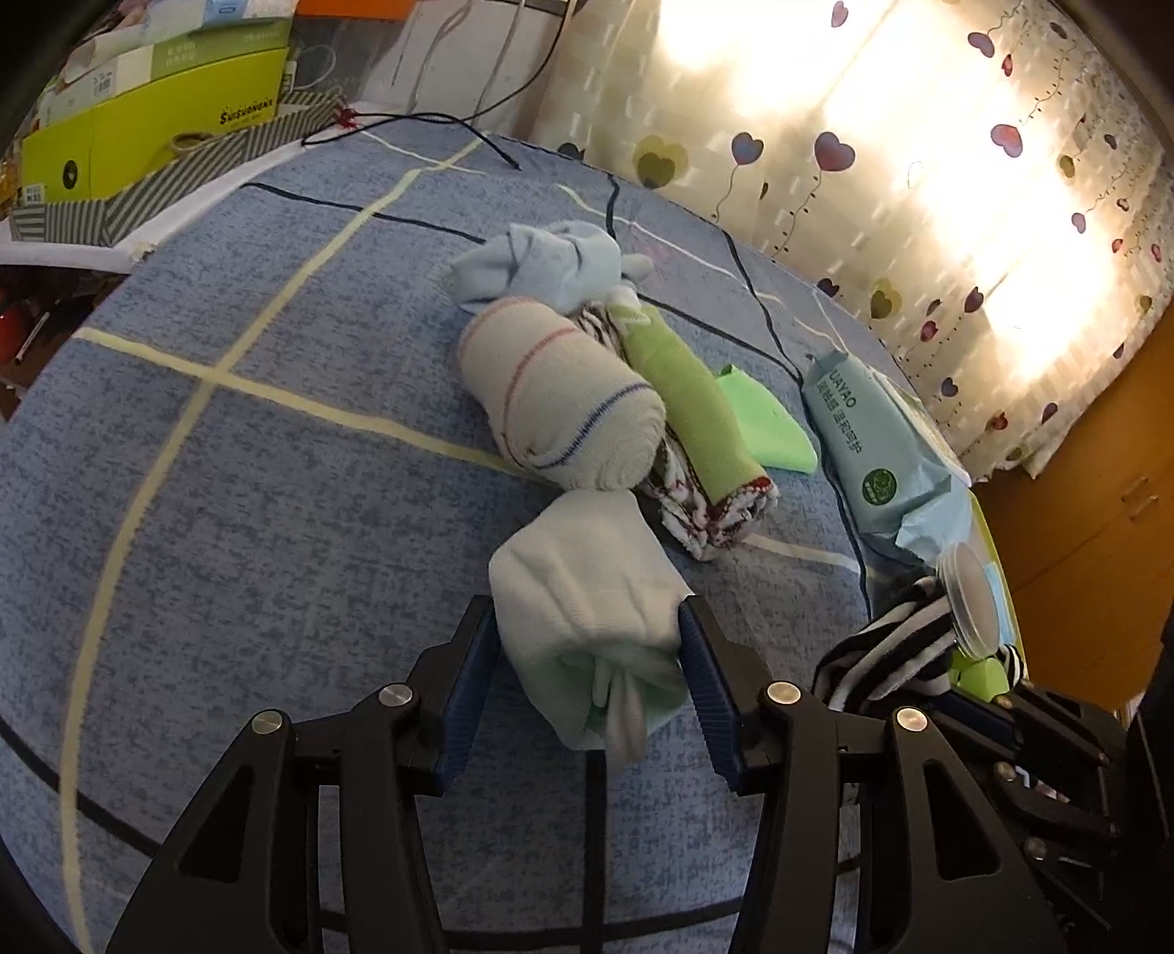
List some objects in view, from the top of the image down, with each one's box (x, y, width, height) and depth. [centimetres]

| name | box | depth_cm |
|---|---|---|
| light blue cloth | [444, 221, 209, 94] | 18.6 |
| white rolled towel | [458, 298, 208, 192] | 12.8 |
| bright green cloth | [608, 304, 157, 199] | 14.8 |
| light blue wipes package | [803, 352, 168, 213] | 21.9 |
| bright green cloth | [716, 365, 102, 109] | 23.0 |

